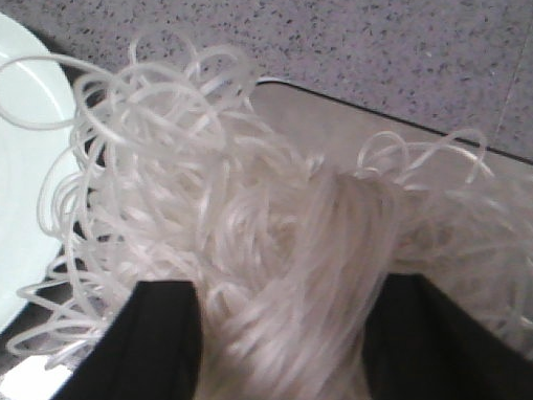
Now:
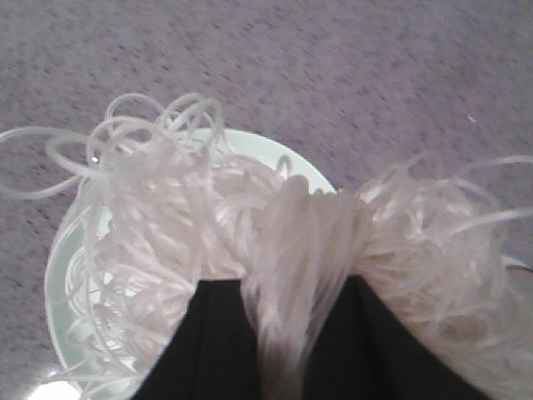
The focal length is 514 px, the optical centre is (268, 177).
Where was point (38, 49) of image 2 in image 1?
out of view
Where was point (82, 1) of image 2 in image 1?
out of view
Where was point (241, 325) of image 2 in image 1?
on the gripper
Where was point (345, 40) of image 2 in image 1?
out of view
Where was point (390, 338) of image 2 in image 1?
on the gripper
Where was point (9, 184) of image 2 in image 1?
out of view
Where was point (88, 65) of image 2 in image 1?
out of view
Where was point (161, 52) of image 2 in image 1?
out of view
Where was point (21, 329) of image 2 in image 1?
out of view
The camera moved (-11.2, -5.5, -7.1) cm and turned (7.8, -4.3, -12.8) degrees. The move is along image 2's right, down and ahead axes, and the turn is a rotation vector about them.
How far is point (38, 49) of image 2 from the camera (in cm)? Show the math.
Match in image 1: out of view, so can't triangulate
Depth by eye ≈ 40.6 cm
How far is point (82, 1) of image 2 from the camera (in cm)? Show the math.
Match in image 1: out of view, so can't triangulate
Depth by eye ≈ 42.8 cm
